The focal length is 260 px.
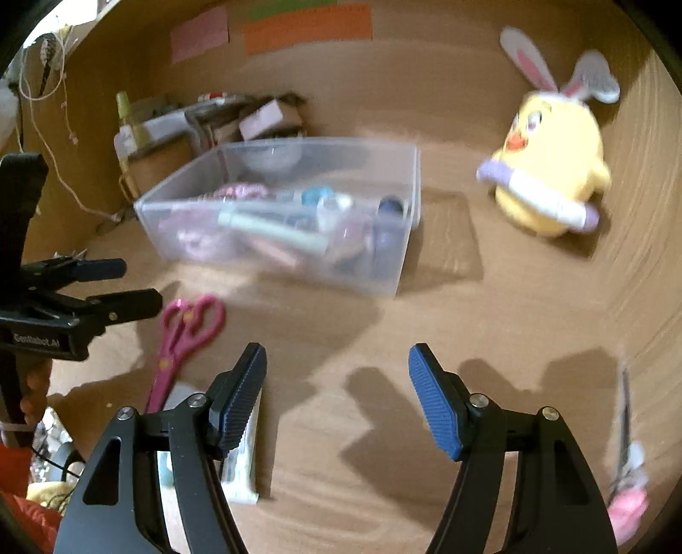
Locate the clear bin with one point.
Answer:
(401,259)

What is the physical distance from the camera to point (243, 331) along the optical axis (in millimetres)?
187

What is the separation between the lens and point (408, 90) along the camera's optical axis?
29.0cm

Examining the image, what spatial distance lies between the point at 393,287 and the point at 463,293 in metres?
0.062

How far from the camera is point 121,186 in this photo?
0.892 feet

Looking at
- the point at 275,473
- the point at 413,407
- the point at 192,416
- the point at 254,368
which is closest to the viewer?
the point at 192,416

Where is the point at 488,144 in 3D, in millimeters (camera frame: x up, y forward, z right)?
(207, 304, 228)

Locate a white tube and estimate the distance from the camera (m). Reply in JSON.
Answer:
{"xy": [243, 460], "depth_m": 0.112}

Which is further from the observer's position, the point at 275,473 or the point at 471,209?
the point at 471,209

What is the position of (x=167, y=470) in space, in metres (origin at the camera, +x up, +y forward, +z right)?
(-0.112, 0.102, -0.100)

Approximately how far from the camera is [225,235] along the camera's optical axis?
20.1 cm

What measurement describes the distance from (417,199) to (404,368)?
0.112m

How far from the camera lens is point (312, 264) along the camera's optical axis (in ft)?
0.656

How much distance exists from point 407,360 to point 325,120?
1.210 feet

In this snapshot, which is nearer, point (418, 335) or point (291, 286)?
point (418, 335)

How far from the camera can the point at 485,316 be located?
7.16 inches

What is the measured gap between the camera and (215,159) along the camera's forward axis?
293mm

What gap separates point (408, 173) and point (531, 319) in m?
0.198

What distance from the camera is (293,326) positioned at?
18.8 centimetres
